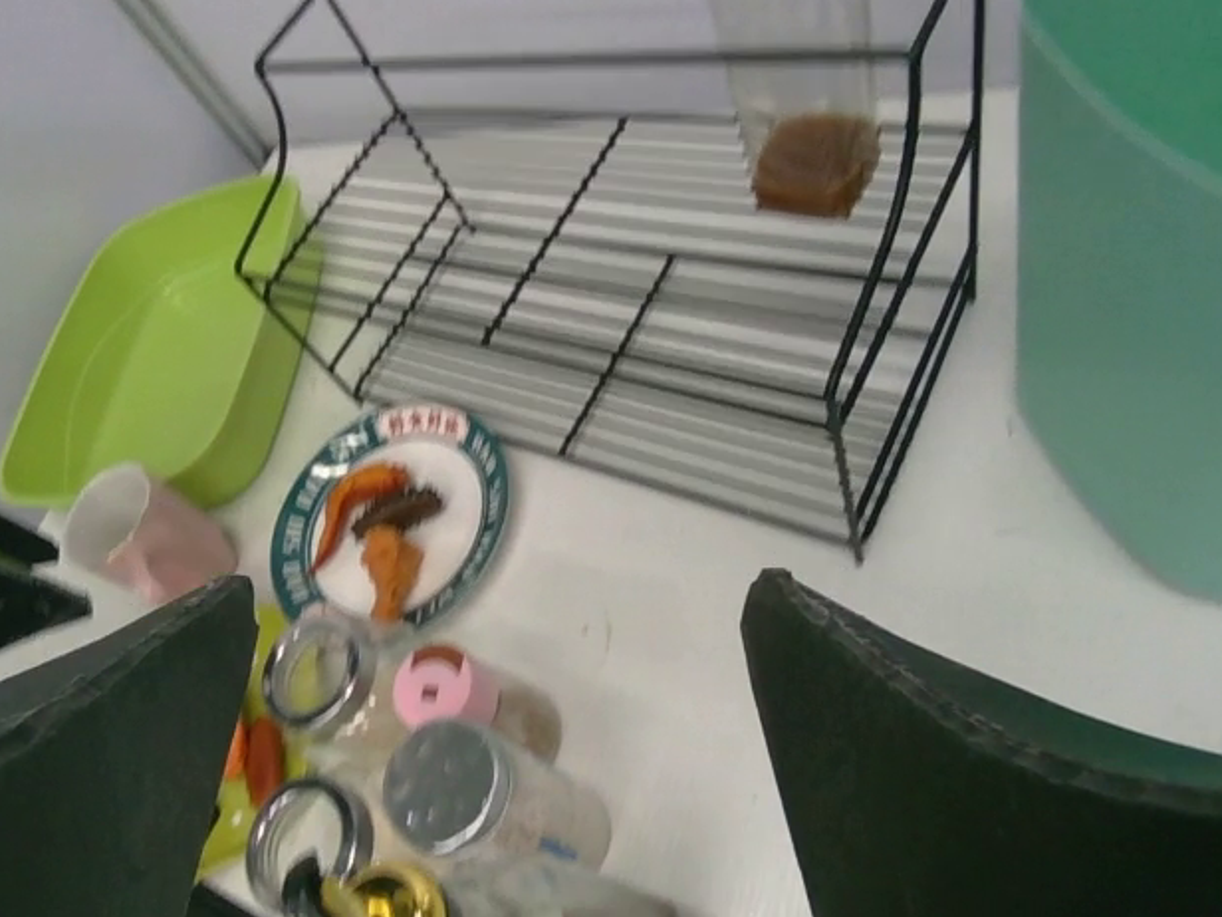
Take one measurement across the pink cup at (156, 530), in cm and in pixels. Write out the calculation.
Actual span ≈ 7.7 cm
Opposite edges: (129, 585), (175, 493)
Span in pixels = √((175 - 129)² + (585 - 493)²) = 103 px
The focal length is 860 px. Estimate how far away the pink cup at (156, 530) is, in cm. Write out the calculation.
Depth = focal length × actual span / span in pixels = 860 × 7.7 / 103 = 64.3 cm
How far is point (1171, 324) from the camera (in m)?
0.29
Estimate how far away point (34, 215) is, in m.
0.86
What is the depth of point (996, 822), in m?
0.07
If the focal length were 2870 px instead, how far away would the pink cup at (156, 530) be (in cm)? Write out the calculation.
Depth = focal length × actual span / span in pixels = 2870 × 7.7 / 103 = 214.6 cm
